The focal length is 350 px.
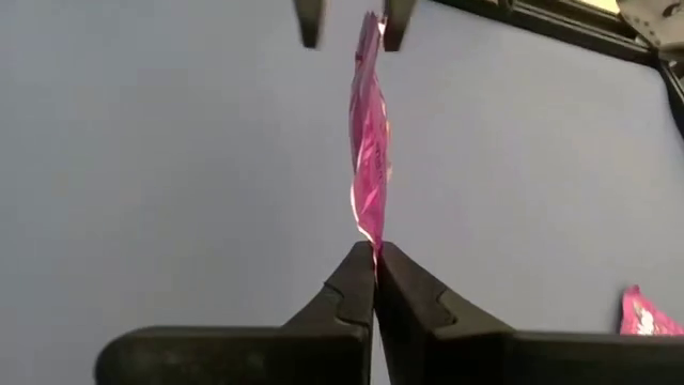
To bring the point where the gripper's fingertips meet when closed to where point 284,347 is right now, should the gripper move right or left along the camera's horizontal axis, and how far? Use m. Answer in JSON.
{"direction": "left", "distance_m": 0.017}

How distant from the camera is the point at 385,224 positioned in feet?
0.83

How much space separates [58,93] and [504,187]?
0.34 meters

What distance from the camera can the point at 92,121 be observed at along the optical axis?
21.9cm

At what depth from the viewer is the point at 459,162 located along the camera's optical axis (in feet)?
0.99

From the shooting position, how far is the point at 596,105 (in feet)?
1.35

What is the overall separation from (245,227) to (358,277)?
0.16 meters

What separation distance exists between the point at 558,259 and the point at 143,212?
318 millimetres

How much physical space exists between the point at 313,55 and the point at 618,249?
13.12 inches

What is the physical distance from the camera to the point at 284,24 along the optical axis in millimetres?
308

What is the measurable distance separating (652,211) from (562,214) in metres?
0.13

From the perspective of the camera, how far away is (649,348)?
3.5cm

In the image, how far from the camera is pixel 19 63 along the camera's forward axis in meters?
0.22

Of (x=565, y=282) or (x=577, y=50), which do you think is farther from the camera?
(x=577, y=50)

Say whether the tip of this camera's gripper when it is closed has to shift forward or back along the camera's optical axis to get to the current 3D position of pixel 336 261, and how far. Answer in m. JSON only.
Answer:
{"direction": "forward", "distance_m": 0.121}

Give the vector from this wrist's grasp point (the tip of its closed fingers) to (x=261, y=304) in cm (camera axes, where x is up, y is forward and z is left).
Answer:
(-4.7, 9.6, 6.0)

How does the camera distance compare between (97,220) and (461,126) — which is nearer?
(97,220)

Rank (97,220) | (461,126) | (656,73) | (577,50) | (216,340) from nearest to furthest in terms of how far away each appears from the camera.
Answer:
(216,340) → (97,220) → (461,126) → (577,50) → (656,73)

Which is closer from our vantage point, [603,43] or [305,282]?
[305,282]

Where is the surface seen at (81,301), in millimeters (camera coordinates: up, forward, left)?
(-56, 178, 137)

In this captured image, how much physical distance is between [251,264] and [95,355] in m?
0.09

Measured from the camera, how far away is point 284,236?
227 mm

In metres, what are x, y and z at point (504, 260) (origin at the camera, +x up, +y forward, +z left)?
(-0.053, 0.274, -0.127)

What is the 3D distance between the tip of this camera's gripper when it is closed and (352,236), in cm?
13.3

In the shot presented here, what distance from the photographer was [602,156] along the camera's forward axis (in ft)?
1.22

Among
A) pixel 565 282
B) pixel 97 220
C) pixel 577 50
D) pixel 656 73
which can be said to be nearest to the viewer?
pixel 97 220

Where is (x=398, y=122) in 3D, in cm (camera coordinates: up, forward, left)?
(6.2, 30.0, -4.6)
